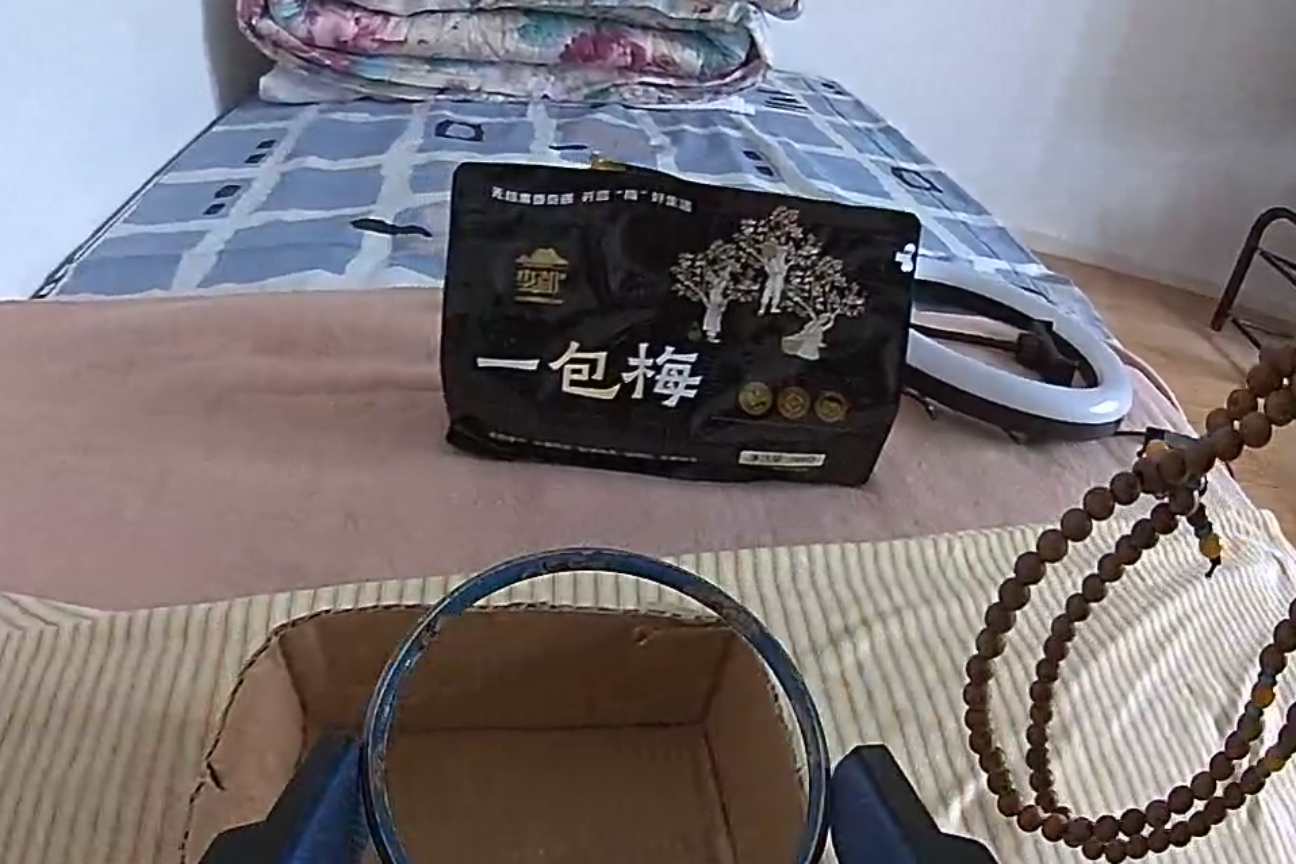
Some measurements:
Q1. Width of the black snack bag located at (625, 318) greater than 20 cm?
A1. No.

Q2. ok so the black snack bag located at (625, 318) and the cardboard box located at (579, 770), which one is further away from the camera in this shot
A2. black snack bag

